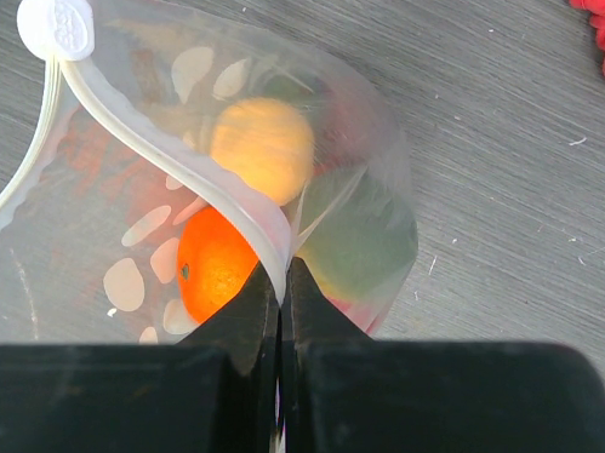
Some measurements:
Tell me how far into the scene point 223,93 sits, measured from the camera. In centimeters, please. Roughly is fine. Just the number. 32
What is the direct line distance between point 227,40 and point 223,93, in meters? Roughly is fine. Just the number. 0.05
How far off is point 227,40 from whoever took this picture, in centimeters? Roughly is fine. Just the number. 34
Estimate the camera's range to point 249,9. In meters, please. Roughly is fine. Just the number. 0.34
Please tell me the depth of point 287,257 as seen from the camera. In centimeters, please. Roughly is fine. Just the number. 13
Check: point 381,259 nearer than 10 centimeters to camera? no
